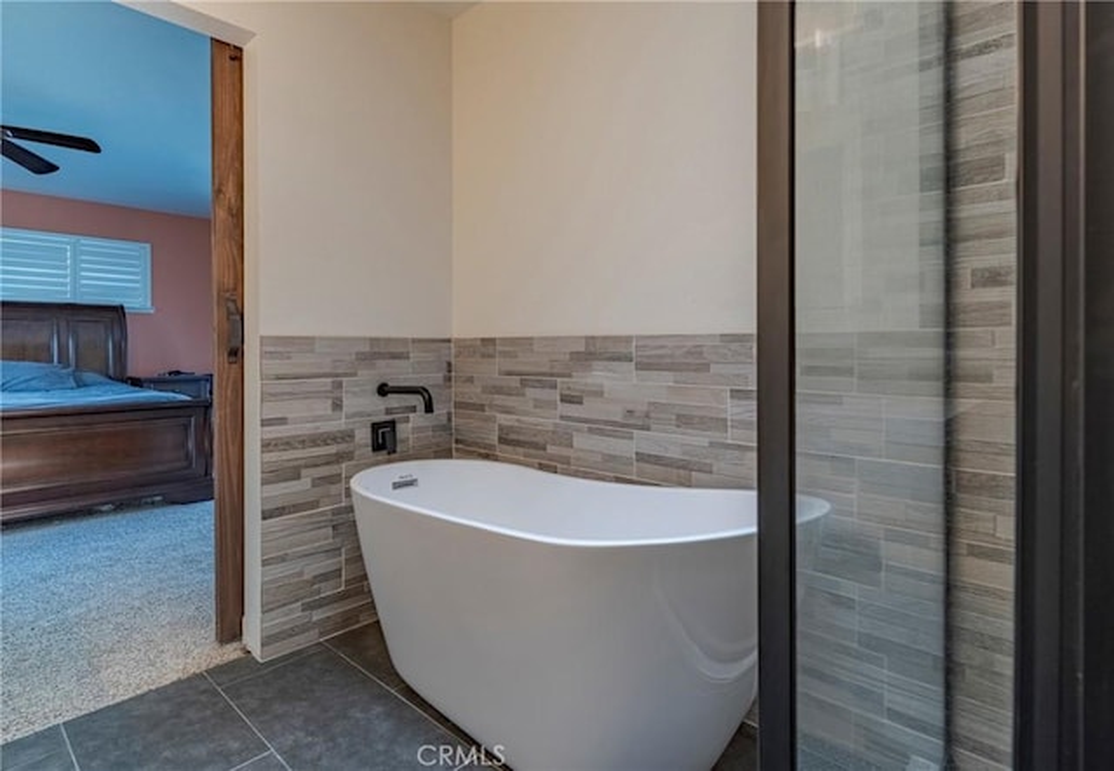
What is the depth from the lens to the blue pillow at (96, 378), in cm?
464.5
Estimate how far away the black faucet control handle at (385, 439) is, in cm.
226.4
